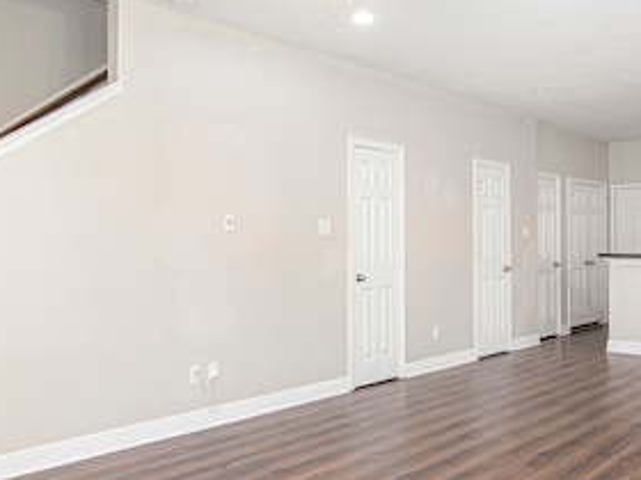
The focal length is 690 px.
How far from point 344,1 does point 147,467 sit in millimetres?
2935

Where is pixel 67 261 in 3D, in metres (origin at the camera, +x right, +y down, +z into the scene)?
(-1.43, 0.13, 4.03)

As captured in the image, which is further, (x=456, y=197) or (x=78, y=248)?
(x=456, y=197)

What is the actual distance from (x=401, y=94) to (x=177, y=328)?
300 cm

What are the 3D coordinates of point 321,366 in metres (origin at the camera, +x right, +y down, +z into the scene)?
(0.02, 0.99, 5.43)

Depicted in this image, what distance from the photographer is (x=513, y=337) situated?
7574 mm

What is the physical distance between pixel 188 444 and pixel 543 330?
5557 millimetres

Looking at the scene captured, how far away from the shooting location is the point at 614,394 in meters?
5.40

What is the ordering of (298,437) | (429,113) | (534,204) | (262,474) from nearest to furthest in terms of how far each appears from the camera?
1. (262,474)
2. (298,437)
3. (429,113)
4. (534,204)

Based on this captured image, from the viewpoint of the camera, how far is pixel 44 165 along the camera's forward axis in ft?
12.9

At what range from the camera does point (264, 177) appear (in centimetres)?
502

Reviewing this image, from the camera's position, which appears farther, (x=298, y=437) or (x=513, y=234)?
(x=513, y=234)

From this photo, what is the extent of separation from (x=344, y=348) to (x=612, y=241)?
6.01m

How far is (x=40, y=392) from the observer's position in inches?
154

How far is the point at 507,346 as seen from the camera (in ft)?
24.5

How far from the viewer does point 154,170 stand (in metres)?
4.39

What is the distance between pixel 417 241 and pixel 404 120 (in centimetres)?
110

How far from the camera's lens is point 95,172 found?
4139 mm

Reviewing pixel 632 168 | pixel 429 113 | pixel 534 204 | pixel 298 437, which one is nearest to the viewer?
pixel 298 437

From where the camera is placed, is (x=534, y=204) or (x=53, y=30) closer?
(x=53, y=30)

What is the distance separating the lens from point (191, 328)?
15.0 feet

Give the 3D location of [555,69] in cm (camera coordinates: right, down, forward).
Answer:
(197, -143, 573)

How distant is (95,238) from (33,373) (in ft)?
2.70
